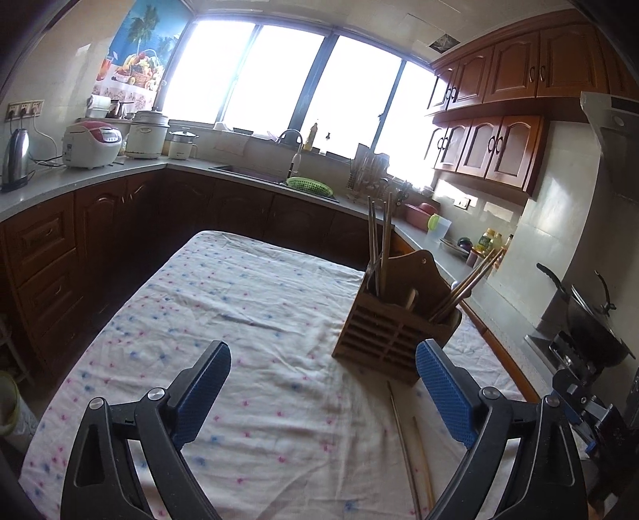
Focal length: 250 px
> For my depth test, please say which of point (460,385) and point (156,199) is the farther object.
point (156,199)
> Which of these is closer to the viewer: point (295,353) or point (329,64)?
point (295,353)
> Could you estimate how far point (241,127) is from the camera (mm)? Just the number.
1692
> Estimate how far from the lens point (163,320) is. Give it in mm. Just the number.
286
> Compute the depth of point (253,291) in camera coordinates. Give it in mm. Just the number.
431
